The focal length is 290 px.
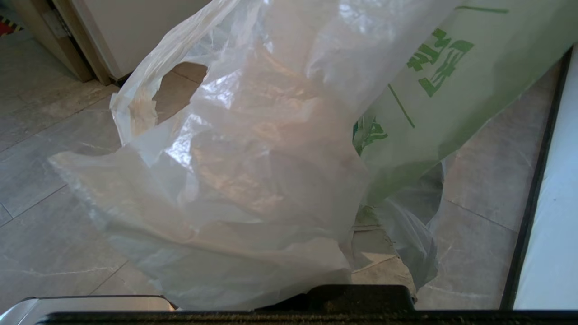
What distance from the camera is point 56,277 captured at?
0.763 meters

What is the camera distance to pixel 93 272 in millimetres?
769

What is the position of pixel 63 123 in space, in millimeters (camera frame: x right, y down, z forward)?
(-936, -163, 1203)

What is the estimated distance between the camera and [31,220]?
88.6 centimetres

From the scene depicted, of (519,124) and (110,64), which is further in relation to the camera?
(110,64)

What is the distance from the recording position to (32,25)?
1.480 metres

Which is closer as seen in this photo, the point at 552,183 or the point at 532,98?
the point at 552,183

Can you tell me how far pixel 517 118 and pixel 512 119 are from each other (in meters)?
0.026

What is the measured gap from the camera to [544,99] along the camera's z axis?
1230mm

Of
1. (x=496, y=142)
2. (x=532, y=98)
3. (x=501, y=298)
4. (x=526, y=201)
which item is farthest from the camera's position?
(x=532, y=98)

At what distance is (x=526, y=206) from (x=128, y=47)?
1638 mm

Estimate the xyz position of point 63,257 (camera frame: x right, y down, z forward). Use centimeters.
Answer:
(-62.4, 26.5, 80.1)

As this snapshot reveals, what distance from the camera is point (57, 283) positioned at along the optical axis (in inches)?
29.61

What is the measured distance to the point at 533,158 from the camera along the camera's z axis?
99.9 centimetres

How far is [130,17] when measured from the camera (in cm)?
125.7

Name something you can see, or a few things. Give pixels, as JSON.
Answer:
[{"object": "trash bag", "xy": [253, 180]}]

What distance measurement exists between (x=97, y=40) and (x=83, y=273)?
3.112 ft

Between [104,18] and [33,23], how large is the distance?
0.513 meters
